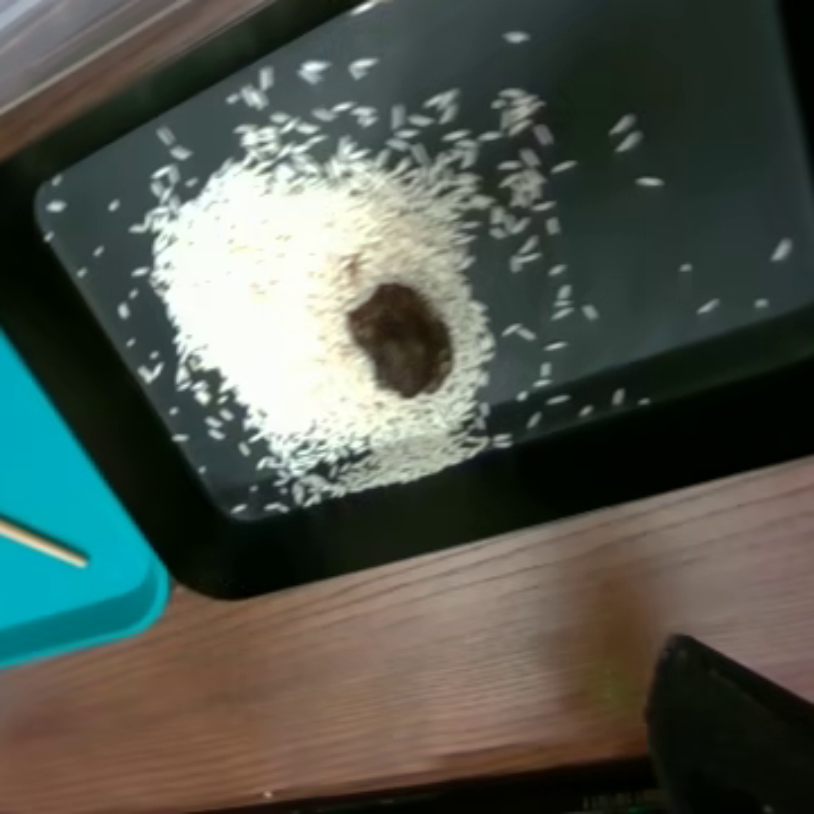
From the fingertips, the distance to the black tray at 769,387 comes to 22.5 cm.
